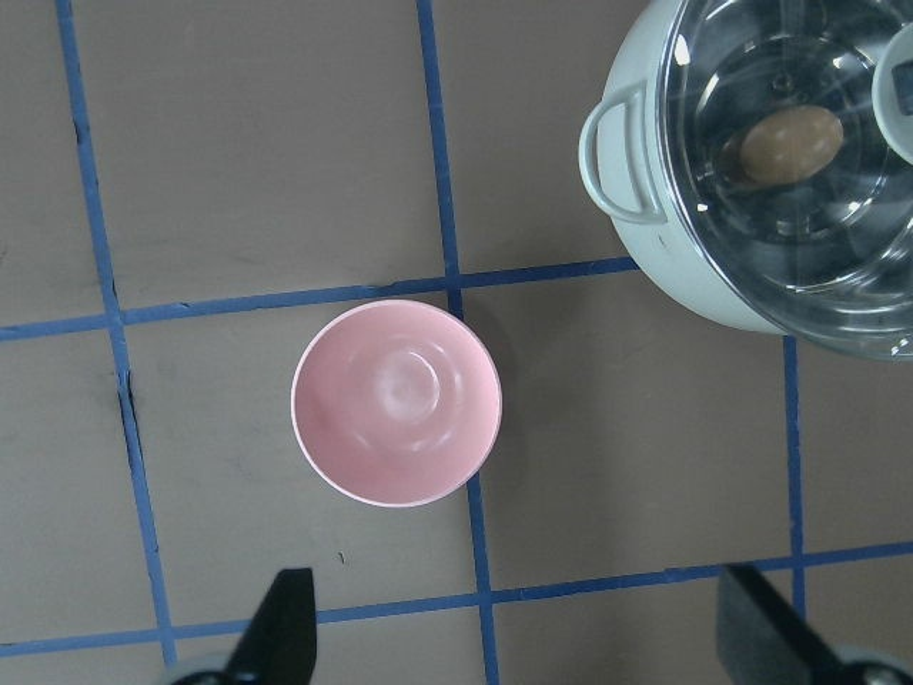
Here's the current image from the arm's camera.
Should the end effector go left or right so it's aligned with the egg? With the gripper as reference, the egg sits to the right.
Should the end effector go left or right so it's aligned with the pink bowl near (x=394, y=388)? With the gripper as reference, the pink bowl sits to the left.
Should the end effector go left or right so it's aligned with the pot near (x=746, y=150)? With the gripper as reference, the pot sits to the right.
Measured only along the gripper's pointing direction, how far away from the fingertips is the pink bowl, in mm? In the gripper's forward direction, the gap from the tips to the pink bowl measures 304 mm.
